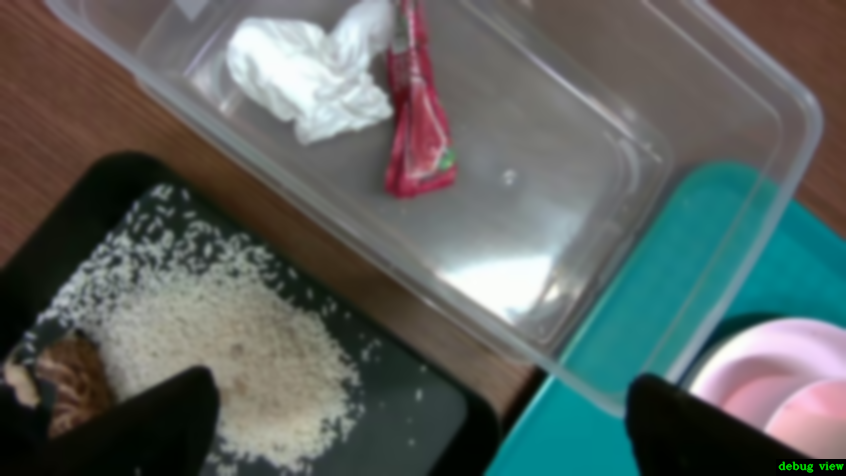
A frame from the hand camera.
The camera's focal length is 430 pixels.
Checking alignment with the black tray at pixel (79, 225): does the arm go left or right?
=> Left
